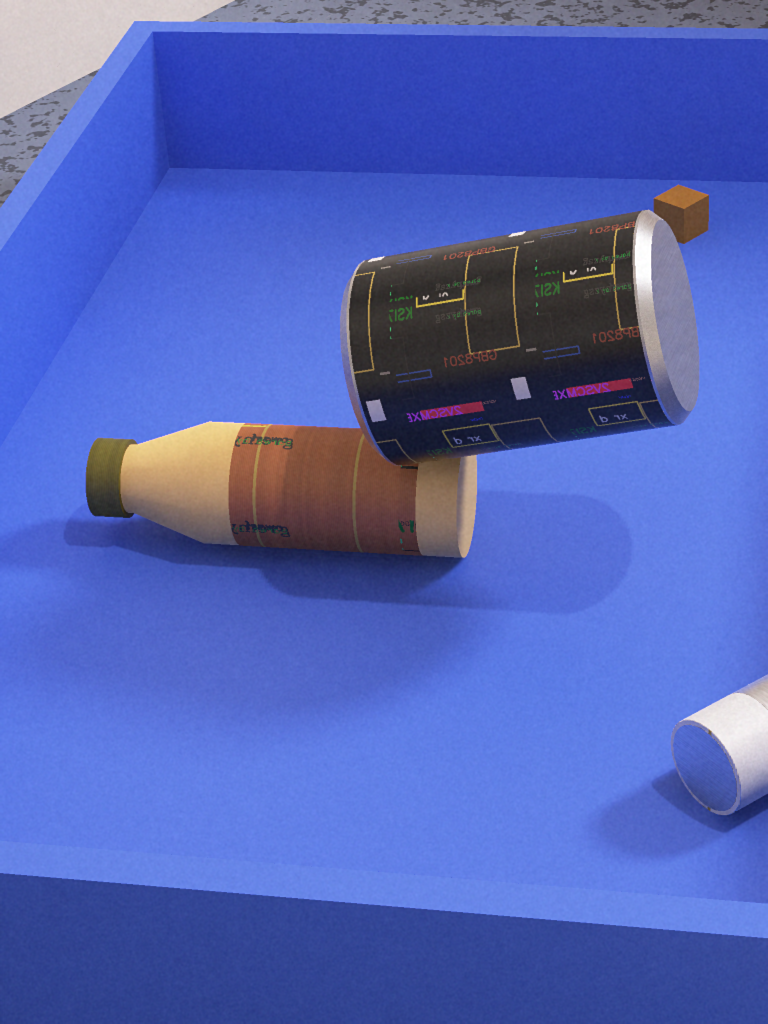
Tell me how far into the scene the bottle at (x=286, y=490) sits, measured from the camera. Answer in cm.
~86.6 cm

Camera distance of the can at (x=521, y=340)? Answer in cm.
~79.0 cm

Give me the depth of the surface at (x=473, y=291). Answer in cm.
~79.9 cm

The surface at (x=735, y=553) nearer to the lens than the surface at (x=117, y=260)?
yes

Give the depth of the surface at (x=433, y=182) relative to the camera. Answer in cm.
~115.3 cm

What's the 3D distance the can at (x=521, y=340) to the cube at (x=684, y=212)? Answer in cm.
~30.7 cm

